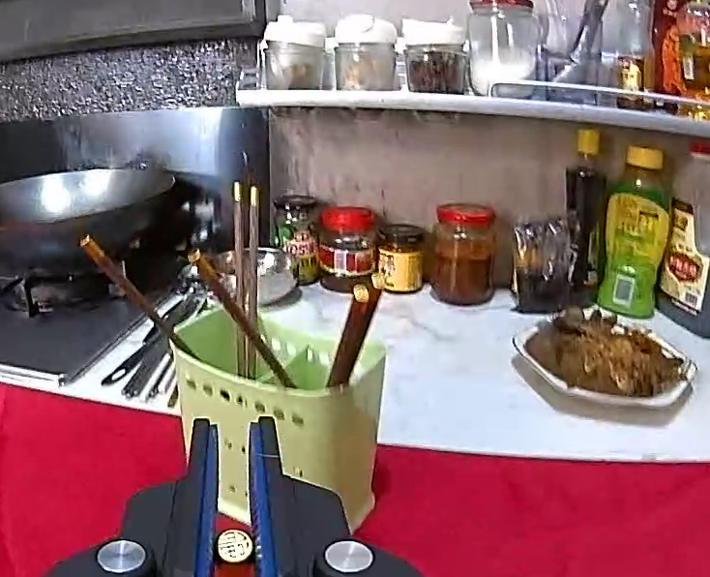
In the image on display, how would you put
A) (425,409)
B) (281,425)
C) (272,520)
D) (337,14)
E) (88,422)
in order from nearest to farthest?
(272,520)
(281,425)
(88,422)
(425,409)
(337,14)

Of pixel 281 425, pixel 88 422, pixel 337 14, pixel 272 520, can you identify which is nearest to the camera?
pixel 272 520

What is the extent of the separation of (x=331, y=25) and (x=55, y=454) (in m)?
0.672

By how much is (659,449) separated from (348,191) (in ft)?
1.877

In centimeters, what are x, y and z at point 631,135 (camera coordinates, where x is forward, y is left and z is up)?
(77.4, -40.5, 21.4)

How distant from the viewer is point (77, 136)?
35.84 inches

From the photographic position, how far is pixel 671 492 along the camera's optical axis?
0.447 metres

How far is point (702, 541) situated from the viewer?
0.388m

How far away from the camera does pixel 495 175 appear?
85.1 cm

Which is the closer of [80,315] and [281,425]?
[281,425]

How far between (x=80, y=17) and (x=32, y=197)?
12.08 inches

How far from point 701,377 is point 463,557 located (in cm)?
44.4

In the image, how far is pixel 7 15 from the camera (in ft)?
2.667

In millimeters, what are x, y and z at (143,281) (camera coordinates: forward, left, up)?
(841, 310, 11)

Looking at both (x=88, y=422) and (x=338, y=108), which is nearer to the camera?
(x=88, y=422)

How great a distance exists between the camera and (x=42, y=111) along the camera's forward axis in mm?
902

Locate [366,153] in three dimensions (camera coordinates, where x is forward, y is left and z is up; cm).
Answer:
(86.9, -2.0, 19.8)

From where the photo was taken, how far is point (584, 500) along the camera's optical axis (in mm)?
444

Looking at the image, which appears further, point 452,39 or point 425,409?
point 452,39

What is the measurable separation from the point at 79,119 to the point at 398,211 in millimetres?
548

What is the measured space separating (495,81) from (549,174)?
20.3cm

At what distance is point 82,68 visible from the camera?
86.9 cm

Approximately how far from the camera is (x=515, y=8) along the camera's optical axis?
0.673m
